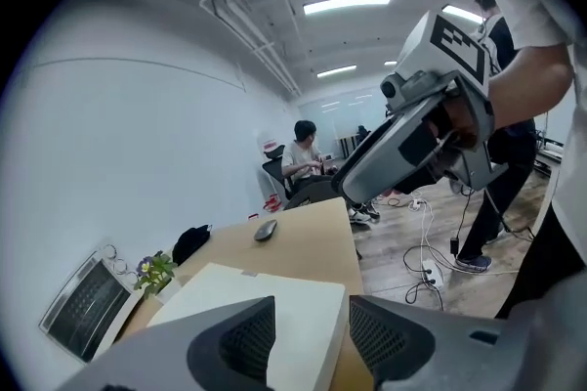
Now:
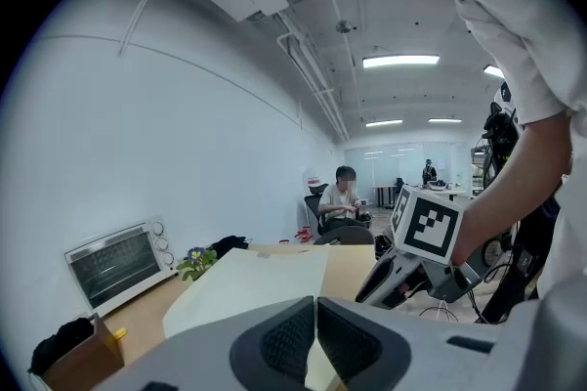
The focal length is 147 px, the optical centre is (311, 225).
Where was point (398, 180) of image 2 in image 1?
[361, 128]
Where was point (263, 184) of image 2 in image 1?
[214, 161]
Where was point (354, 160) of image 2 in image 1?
[310, 115]
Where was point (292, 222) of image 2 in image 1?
[257, 193]
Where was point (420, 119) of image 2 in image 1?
[375, 63]
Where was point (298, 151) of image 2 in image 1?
[246, 115]
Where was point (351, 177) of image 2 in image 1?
[310, 132]
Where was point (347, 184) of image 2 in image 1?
[309, 139]
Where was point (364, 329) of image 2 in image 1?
on the gripper
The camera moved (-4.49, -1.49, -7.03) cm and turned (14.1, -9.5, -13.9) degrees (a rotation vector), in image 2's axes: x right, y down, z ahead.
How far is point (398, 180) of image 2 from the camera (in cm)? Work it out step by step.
Match in image 1: (361, 128)
Lens distortion: too large to triangulate
Depth by eye ≈ 438.0 cm
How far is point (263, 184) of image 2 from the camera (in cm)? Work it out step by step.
Match in image 1: (214, 161)
Lens distortion: too large to triangulate
Depth by eye ≈ 144.3 cm
